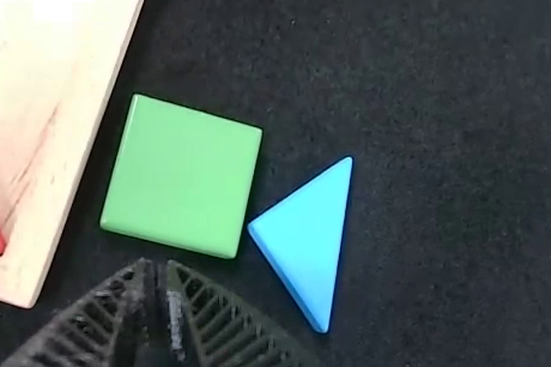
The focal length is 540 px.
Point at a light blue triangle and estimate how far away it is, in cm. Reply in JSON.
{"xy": [308, 242], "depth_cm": 14.9}
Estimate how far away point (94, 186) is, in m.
0.150
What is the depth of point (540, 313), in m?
0.165
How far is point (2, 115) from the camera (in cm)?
14.7
